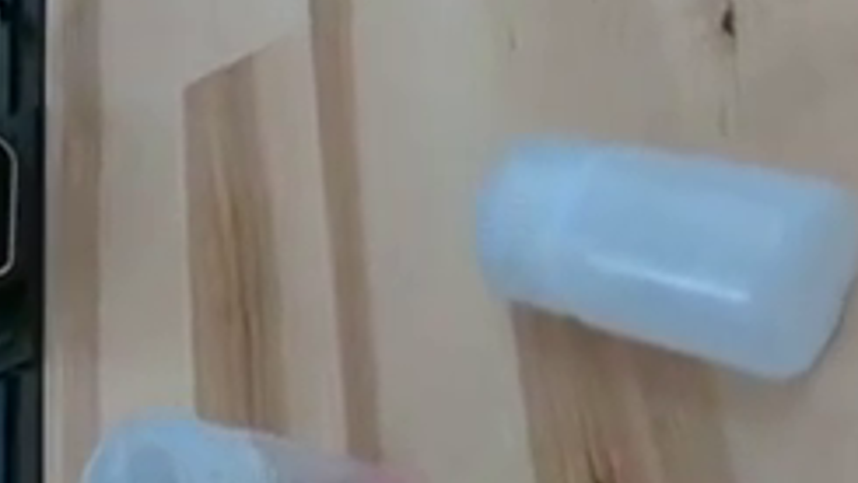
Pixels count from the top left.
the white bottle seen at (x=691, y=250) grasp width: 1.2 inches
the white bottle seen at (x=691, y=250) maximum length: 2.6 inches
